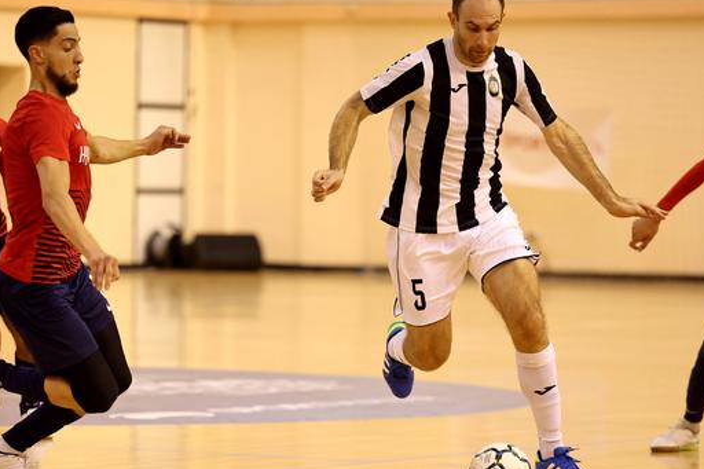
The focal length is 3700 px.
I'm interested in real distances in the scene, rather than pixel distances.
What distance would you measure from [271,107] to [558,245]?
22.2 feet

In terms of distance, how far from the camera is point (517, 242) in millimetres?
17899

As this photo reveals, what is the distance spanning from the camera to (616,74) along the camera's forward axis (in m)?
61.7

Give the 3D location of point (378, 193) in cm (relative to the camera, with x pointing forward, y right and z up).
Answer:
(6439, 47, 72)

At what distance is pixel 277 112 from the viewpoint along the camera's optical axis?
2623 inches

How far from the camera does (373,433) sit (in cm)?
2267

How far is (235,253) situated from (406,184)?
154 feet

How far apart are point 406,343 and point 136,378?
994 centimetres

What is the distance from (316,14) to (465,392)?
36960 mm

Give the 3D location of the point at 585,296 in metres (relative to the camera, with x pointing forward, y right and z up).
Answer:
(54.31, 3.42, -0.91)

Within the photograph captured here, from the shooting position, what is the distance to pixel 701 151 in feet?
199

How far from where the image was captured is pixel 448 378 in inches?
1181

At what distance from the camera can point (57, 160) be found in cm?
1624

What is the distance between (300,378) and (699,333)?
12.4 m

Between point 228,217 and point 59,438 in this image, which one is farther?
point 228,217

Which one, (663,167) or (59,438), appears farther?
(663,167)

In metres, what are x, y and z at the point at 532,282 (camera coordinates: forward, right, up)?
(17.60, 0.86, -0.23)

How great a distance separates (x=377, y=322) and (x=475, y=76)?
2504 cm

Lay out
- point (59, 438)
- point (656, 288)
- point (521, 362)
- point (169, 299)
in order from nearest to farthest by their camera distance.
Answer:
point (521, 362) < point (59, 438) < point (169, 299) < point (656, 288)

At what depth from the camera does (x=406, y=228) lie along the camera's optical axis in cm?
1841

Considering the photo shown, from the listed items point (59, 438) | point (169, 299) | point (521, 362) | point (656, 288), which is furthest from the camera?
point (656, 288)

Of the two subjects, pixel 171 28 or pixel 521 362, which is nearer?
pixel 521 362

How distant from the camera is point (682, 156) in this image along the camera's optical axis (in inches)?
2392
